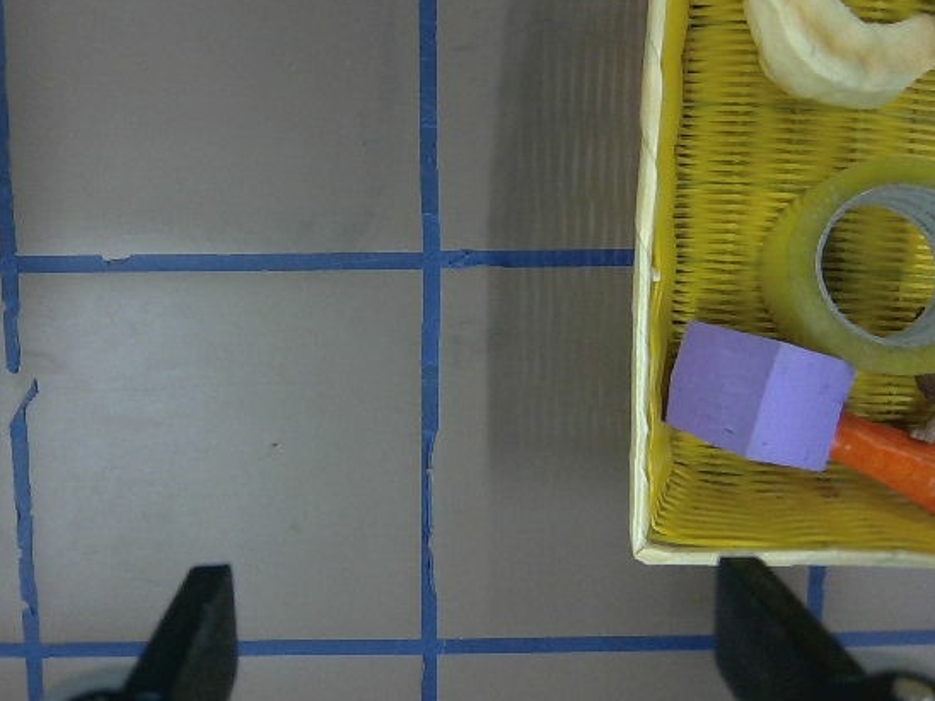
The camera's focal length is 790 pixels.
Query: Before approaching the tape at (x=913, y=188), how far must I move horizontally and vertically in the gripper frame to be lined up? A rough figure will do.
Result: right 24 cm, up 9 cm
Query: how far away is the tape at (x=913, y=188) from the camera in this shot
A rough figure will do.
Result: 40 cm
